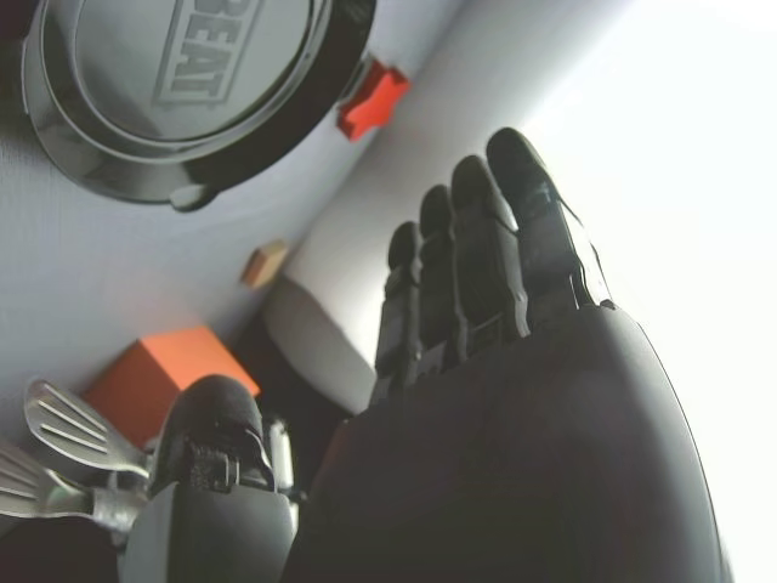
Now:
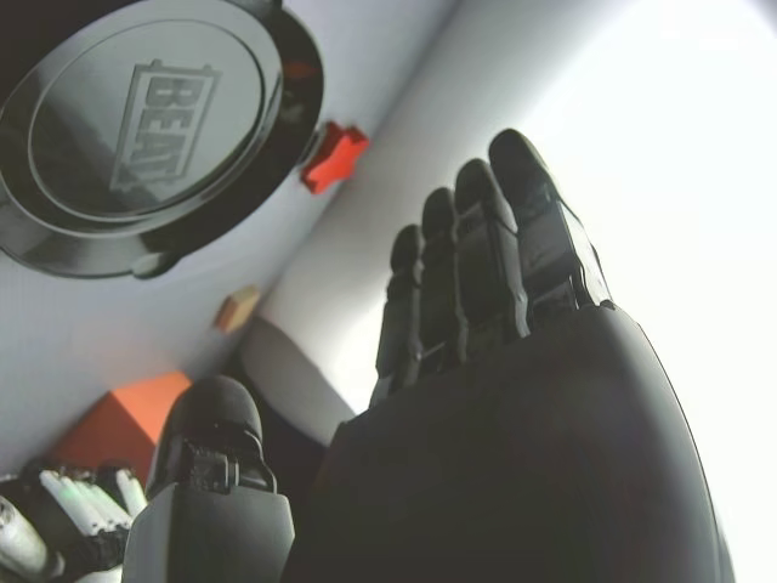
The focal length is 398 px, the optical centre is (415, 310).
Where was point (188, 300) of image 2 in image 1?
[219, 248]
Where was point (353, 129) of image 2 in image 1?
[395, 69]
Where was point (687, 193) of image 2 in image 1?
[746, 150]
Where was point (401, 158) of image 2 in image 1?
[440, 107]
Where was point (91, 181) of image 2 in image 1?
[135, 95]
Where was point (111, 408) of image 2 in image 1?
[140, 358]
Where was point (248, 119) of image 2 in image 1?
[294, 43]
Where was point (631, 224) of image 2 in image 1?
[682, 183]
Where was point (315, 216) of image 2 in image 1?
[346, 169]
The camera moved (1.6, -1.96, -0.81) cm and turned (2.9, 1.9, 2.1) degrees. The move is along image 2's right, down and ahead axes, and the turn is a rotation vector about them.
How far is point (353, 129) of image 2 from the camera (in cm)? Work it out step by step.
Match in image 1: (395, 69)
Lens distortion: small
With the camera's turn undone = (395, 69) rotated by (-2.9, -1.9, -2.1) degrees = (374, 96)
Disparity in y = 96 - 129 = -33 px
Pixels from centre = 96 - 310 = -214 px
Depth = (focal length * move down - pixels from centre * move ahead) / disparity = (398 * (-1.96) - (-214) * (-0.81)) / (-33) = (-780.08 - 173.34) / (-33) = -953.42 / (-33) = 28.9 cm
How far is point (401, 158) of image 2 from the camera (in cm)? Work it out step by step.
Match in image 1: (440, 107)
Lens distortion: small
With the camera's turn undone = (440, 107) rotated by (-2.9, -1.9, -2.1) degrees = (419, 131)
Disparity in y = 131 - 158 = -27 px
Pixels from centre = 131 - 310 = -179 px
Depth = (focal length * move down - pixels from centre * move ahead) / disparity = (398 * (-1.96) - (-179) * (-0.81)) / (-27) = (-780.08 - 144.99) / (-27) = -925.07 / (-27) = 34.3 cm
